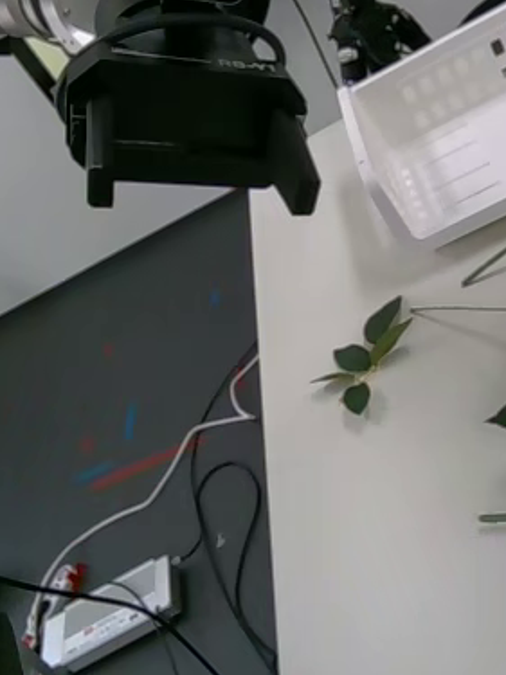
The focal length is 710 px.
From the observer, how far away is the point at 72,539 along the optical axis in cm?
199.4

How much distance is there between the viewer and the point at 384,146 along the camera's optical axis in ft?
3.02

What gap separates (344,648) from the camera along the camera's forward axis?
54.0cm

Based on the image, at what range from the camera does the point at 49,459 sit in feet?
7.60

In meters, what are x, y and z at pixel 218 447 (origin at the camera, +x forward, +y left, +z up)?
(1.919, 0.087, -0.288)

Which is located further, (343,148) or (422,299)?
(343,148)

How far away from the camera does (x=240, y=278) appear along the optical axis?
2419 millimetres

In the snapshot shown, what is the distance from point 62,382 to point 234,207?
0.92 m

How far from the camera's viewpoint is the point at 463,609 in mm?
506

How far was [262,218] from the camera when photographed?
3.385ft

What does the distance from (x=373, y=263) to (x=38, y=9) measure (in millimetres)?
448

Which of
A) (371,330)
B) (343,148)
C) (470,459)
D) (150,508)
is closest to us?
(470,459)

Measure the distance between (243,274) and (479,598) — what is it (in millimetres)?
1969

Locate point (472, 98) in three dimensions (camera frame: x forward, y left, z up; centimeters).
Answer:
(89.7, -29.1, 31.8)

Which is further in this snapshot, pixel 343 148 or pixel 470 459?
pixel 343 148

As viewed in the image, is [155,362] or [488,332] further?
[155,362]

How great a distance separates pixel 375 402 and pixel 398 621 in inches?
8.35

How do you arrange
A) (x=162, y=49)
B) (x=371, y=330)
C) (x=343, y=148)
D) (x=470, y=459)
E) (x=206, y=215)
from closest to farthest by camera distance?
(x=162, y=49), (x=470, y=459), (x=371, y=330), (x=343, y=148), (x=206, y=215)

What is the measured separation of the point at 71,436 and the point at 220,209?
3.475 ft

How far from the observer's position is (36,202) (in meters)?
2.81

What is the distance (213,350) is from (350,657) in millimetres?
1722

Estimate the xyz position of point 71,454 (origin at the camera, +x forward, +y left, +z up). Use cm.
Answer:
(226.3, 55.4, -35.6)

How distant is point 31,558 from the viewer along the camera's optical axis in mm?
2036
